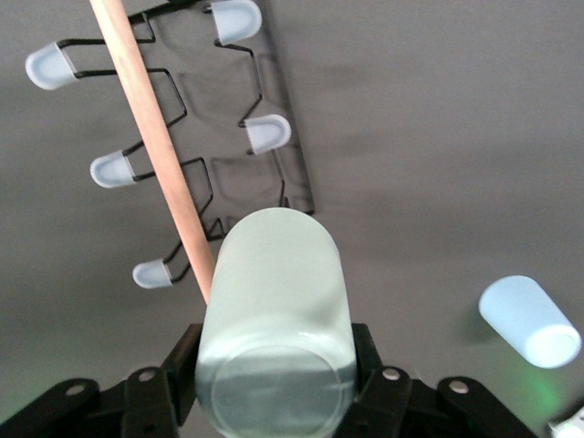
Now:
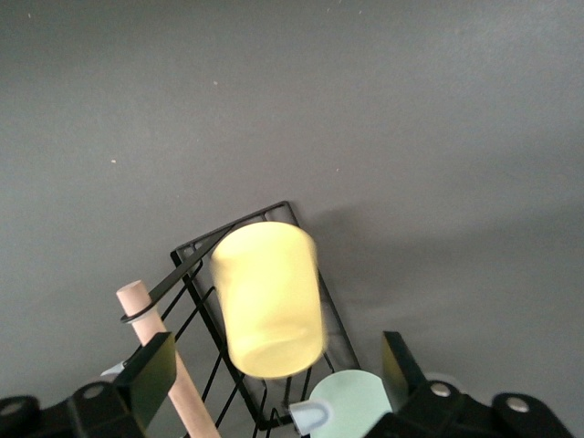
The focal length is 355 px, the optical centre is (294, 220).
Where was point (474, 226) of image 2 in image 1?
[443, 41]
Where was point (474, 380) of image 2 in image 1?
[414, 207]
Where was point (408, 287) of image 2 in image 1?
[369, 102]
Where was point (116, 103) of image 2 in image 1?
out of view
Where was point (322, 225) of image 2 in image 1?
[292, 16]
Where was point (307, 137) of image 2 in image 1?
out of view
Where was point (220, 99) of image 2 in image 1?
out of view
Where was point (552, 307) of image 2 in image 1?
[496, 140]
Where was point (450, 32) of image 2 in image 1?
out of view
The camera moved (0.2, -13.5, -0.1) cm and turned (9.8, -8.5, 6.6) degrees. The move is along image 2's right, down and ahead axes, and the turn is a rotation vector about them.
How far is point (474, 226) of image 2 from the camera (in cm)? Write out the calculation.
Match in image 1: (443, 41)
Lens distortion: small
Corrected for the turn = (443, 41) rotated by (-9.8, 8.5, -6.6) degrees = (477, 84)
Disparity in y = 84 − 226 = -142 px
Pixels from centre = 84 − 220 = -136 px
Depth = (focal length × move down − pixels from centre × move ahead) / disparity = (355 × (-13.5) − (-136) × (-0.1)) / (-142) = (-4792.5 − 13.6) / (-142) = -4806.1 / (-142) = 33.8 cm
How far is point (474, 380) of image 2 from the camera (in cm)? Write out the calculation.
Match in image 1: (414, 207)
Lens distortion: small
Corrected for the turn = (414, 207) rotated by (-9.8, 8.5, -6.6) degrees = (478, 251)
Disparity in y = 251 − 380 = -129 px
Pixels from centre = 251 − 220 = 31 px
Depth = (focal length × move down − pixels from centre × move ahead) / disparity = (355 × (-13.5) − 31 × (-0.1)) / (-129) = (-4792.5 − (-3.1)) / (-129) = -4789.4 / (-129) = 37.1 cm
